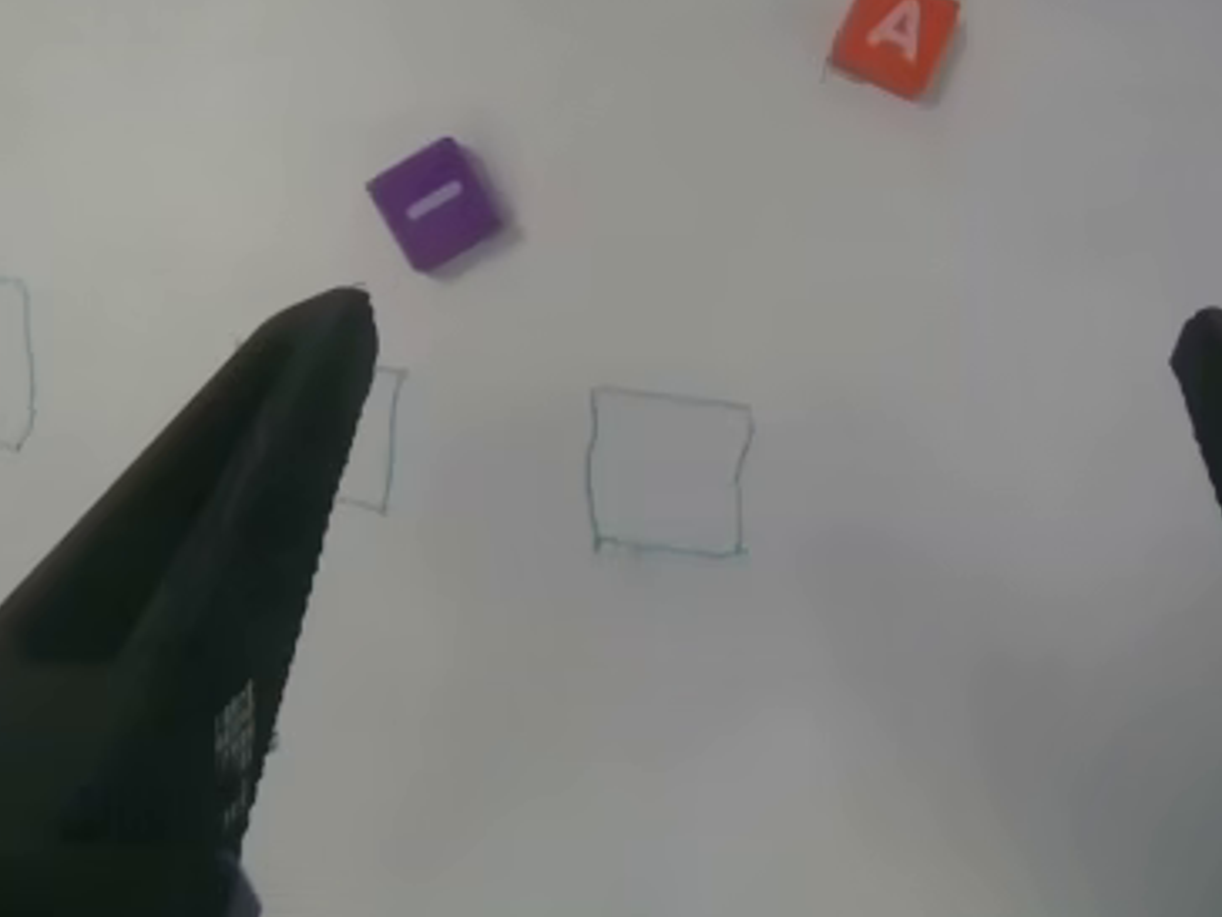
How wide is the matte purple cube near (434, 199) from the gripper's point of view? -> 1.2 in or so.
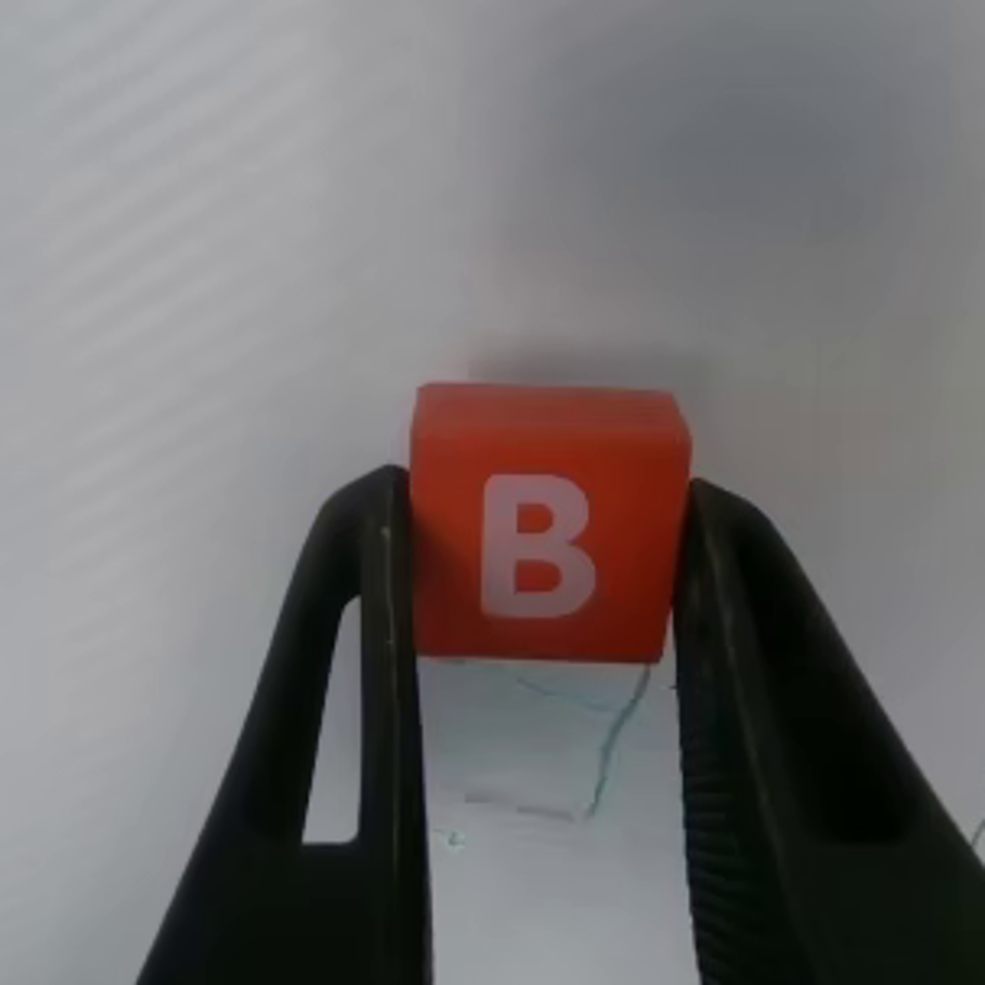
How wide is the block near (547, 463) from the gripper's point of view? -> 1.1 in or so.
